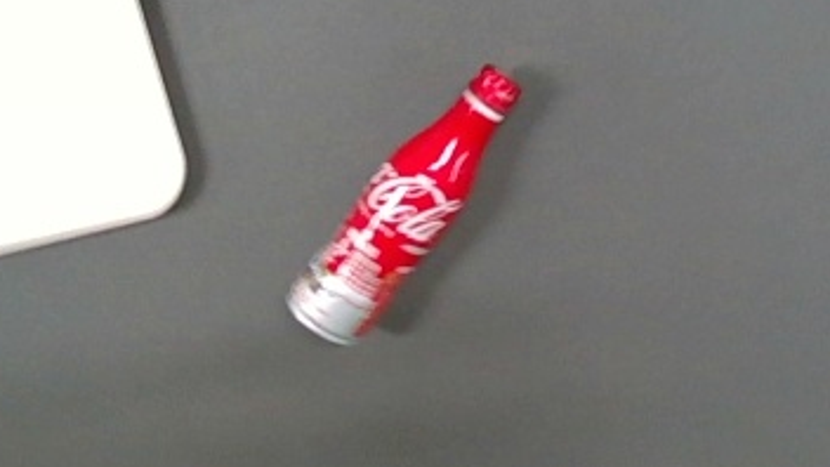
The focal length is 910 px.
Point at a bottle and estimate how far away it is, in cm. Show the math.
Pixel: (416, 194)
Endpoints: (314, 330), (506, 73)
Apparent size = sqrt((506 - 314)**2 + (330 - 73)**2) = 321 px
Real size ~ 18.8 cm
Depth = focal length * real size / apparent size = 910 * 18.8 / 321 = 53.3 cm
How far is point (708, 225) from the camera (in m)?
0.549
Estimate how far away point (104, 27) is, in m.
0.569
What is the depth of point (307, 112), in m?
0.566
